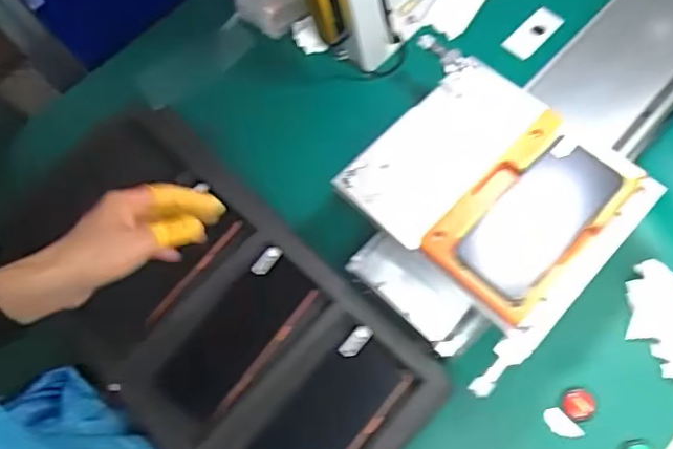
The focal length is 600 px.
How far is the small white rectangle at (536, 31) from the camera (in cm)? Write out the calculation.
Opposite edges: (511, 55), (554, 12)
Actual size: about 7.9 cm
Apparent size = sqrt((554 - 511)^2 + (55 - 12)^2) = 61 px
Distance = focal length * actual size / apparent size = 600 * 7.9 / 61 = 77.7 cm
